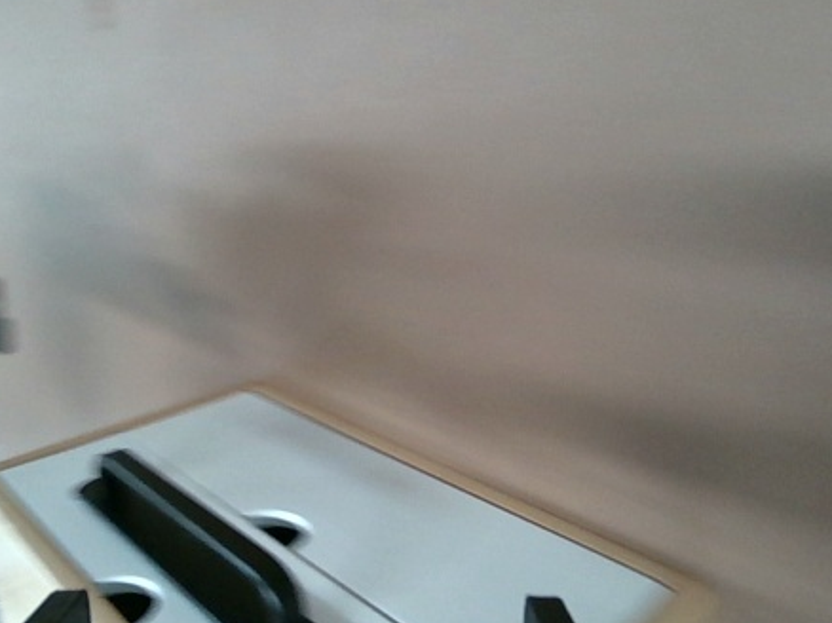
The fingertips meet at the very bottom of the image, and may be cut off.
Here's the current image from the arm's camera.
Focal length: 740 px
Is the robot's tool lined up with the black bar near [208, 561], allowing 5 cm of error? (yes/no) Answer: no
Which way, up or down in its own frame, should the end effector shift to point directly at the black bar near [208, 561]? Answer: down
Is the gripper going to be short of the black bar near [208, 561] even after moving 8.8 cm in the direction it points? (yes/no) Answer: yes
